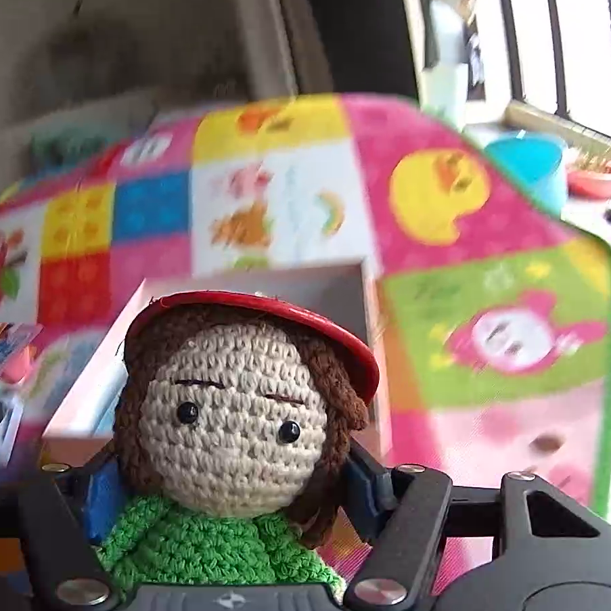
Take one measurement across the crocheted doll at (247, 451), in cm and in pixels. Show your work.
Real size ~ 5.5 cm
Endpoints: (114, 433), (343, 465)
Size in the image = sqrt((343 - 114)**2 + (465 - 433)**2) = 231 px
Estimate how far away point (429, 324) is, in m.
0.415
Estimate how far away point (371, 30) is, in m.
0.934
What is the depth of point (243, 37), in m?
0.837
